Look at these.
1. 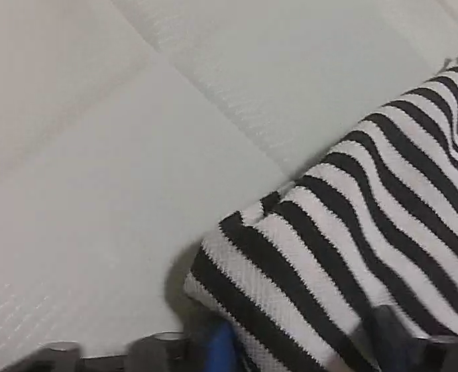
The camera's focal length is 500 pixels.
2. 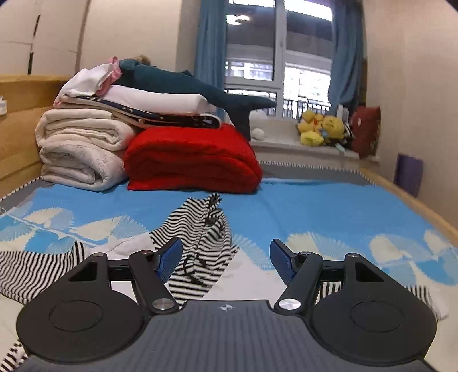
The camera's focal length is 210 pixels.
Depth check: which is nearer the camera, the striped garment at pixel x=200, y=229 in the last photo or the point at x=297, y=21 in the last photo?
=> The striped garment at pixel x=200, y=229 in the last photo is closer.
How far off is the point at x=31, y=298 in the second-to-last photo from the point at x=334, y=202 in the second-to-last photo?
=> About 10.5 centimeters.
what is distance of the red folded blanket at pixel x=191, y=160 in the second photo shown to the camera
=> Maybe 81.2 centimeters.
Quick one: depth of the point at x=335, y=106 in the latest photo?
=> Around 164.7 centimeters.
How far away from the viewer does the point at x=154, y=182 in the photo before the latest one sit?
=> About 18.1 centimeters from the camera.
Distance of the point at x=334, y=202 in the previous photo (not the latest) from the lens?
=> Depth: 16.4 centimeters.
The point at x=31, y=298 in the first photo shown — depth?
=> That's 14.7 centimeters.
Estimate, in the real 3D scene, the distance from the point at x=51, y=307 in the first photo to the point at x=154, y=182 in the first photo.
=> roughly 5.9 centimeters
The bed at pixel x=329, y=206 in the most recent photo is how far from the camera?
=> 80.4 centimeters from the camera.
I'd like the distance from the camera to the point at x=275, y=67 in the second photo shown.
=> I'd estimate 190.6 centimeters.
